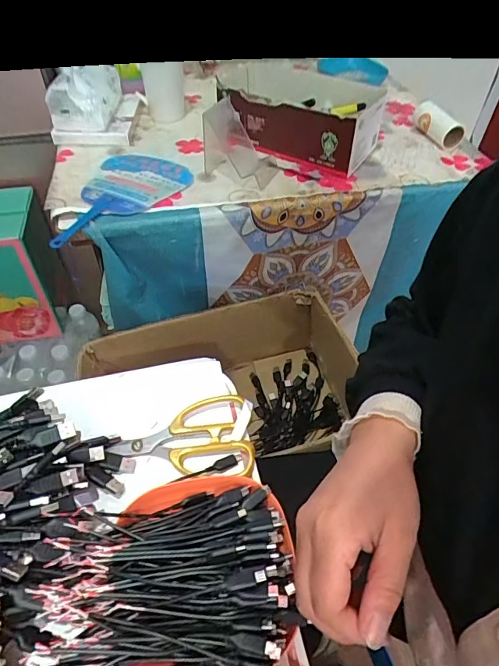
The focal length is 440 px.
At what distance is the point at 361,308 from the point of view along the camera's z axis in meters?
0.90

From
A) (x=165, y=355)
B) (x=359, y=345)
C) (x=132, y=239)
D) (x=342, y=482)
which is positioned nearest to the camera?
(x=342, y=482)

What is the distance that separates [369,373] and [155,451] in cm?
21.0

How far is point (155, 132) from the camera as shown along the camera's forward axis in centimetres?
79.1

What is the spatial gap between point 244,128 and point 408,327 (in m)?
0.51

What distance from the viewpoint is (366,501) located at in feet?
0.88

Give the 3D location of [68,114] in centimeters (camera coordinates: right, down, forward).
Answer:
(-27.9, -33.6, 67.6)

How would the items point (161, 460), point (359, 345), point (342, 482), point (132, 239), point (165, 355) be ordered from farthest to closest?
1. point (359, 345)
2. point (165, 355)
3. point (132, 239)
4. point (161, 460)
5. point (342, 482)

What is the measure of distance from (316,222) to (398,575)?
53.8 centimetres

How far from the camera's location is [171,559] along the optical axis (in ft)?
1.03

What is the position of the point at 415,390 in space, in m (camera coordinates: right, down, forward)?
(0.128, 0.044, 0.339)

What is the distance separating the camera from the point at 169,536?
0.33m

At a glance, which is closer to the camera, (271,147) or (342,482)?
(342,482)

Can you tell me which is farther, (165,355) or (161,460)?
(165,355)

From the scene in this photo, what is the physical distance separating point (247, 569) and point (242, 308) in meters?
0.51

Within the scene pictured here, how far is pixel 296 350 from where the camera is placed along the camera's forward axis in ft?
2.93

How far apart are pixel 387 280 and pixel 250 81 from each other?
1.494 ft

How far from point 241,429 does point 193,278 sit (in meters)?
0.38

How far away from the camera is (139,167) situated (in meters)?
0.69

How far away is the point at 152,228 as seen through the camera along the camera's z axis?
0.63 meters

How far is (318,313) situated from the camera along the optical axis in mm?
782

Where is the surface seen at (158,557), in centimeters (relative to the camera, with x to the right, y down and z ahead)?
(-6.5, 16.2, 31.6)

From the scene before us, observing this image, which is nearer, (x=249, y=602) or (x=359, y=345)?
(x=249, y=602)
